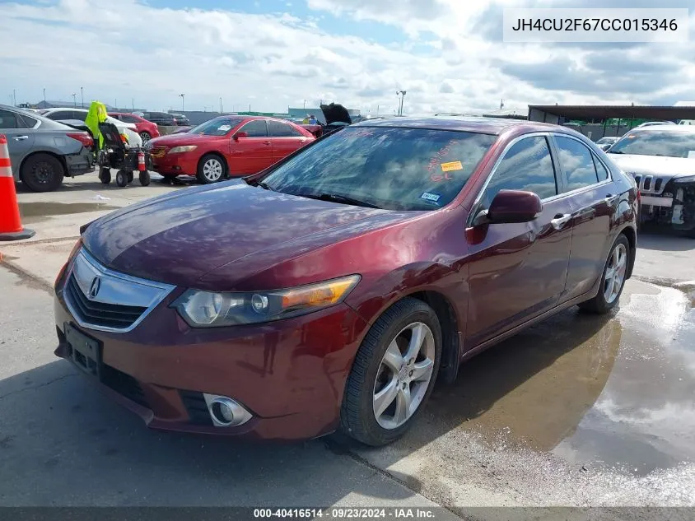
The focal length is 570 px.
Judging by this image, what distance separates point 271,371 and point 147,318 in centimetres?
55

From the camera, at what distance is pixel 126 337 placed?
232 cm

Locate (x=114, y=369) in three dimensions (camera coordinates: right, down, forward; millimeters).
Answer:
(-982, 459, 2407)

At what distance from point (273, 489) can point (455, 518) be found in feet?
2.52

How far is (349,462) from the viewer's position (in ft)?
8.70

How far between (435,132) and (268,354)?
6.63ft

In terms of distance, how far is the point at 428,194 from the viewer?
314 cm

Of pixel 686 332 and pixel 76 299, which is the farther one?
pixel 686 332

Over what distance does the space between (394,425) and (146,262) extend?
140 cm

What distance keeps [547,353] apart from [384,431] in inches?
74.3

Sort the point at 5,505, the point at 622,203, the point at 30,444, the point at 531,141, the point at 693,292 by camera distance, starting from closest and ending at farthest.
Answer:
the point at 5,505, the point at 30,444, the point at 531,141, the point at 622,203, the point at 693,292

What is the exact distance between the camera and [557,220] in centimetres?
367

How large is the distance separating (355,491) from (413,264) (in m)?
1.03

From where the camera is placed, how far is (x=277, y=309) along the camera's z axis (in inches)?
89.1

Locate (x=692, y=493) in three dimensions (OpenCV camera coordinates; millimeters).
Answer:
(1572, 1060, 2593)

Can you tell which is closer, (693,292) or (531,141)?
(531,141)

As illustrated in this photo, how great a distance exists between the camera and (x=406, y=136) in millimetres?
3674

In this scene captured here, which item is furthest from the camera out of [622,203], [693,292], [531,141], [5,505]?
[693,292]

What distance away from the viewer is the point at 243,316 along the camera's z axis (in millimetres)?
2252

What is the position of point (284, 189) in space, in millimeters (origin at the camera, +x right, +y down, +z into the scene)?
(-392, -440, 3543)

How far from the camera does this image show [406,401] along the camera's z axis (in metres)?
2.81

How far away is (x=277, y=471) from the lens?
2.56m

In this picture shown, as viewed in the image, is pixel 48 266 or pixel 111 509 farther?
pixel 48 266
